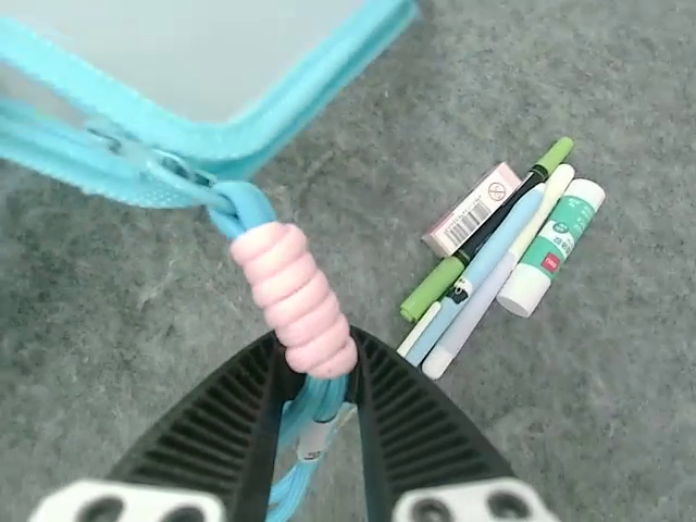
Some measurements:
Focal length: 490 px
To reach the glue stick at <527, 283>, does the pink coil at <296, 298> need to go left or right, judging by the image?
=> right
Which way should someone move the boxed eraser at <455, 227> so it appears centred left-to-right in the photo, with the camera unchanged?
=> left
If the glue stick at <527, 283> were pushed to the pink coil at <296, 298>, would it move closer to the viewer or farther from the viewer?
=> closer
